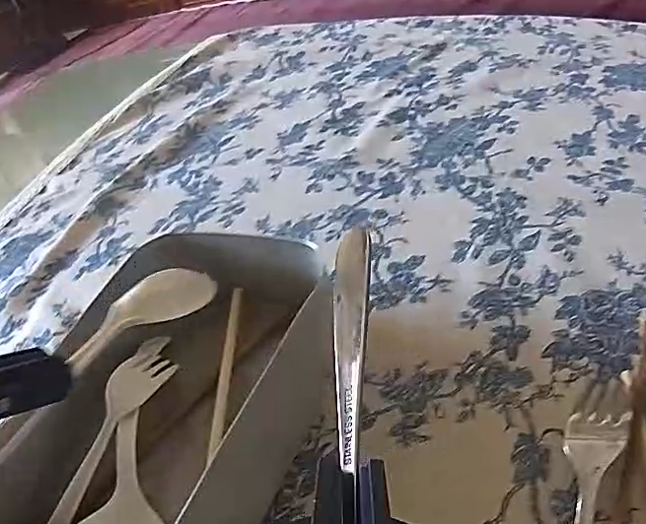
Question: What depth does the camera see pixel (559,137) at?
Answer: I'd estimate 16.4 inches.

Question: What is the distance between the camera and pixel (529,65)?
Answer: Looks like 20.4 inches.

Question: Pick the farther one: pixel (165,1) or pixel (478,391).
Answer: Pixel (165,1) sits farther back.

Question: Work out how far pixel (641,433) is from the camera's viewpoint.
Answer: Somewhere near 8.9 inches.

